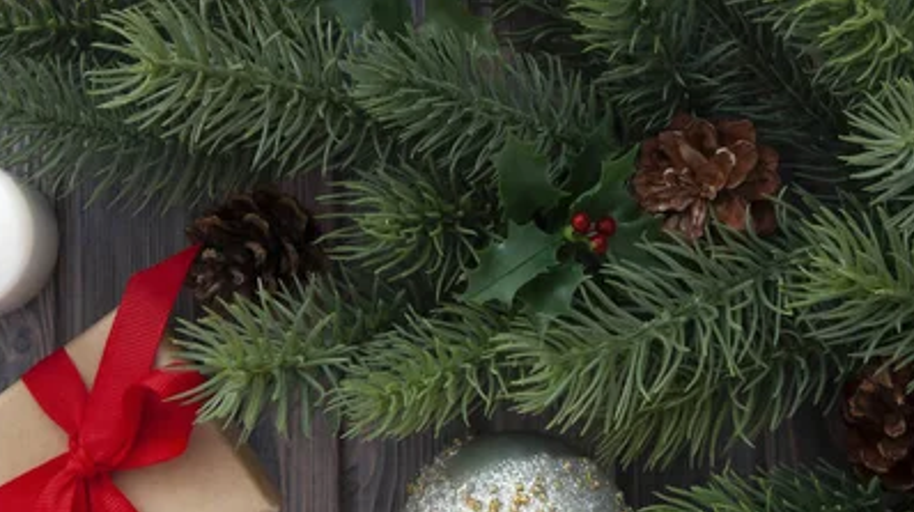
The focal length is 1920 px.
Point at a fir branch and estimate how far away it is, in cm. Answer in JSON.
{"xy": [671, 352], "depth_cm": 59.9}
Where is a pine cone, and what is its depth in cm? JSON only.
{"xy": [708, 177], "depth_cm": 61.6}
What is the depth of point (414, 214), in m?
0.629
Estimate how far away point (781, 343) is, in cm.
62.6
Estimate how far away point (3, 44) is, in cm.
66.7
